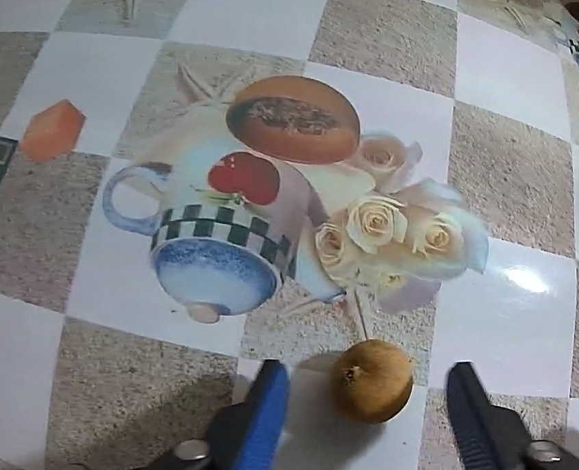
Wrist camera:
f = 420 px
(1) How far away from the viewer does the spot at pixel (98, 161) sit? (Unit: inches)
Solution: Looks like 6.1 inches.
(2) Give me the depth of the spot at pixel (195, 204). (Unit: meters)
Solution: Estimated at 0.151 meters.
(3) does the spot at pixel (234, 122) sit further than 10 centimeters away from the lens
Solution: yes
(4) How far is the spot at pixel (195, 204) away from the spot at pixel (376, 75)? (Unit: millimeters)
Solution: About 95 millimeters.
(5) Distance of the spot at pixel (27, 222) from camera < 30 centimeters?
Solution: yes
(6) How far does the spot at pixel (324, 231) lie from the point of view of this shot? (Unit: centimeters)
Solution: It's 15.1 centimeters away.
